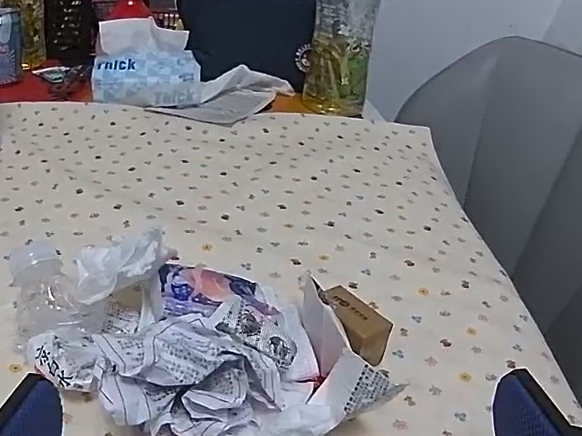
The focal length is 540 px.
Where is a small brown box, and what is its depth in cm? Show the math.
Location: (358, 325)
Edges: (320, 288), (386, 349)
Apparent size = sqrt((386 - 320)^2 + (349 - 288)^2) = 90 px
Physical size: about 5.3 cm
Distance from the camera = focal length * physical size / apparent size = 540 * 5.3 / 90 = 31.8 cm
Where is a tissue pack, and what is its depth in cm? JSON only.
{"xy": [144, 75], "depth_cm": 63.1}
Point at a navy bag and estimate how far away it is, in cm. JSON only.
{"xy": [253, 12], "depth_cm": 71.3}
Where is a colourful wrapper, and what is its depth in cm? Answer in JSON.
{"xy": [205, 290], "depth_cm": 30.0}
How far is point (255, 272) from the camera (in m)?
0.38
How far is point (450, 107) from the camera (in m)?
0.73
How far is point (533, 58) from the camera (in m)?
0.69
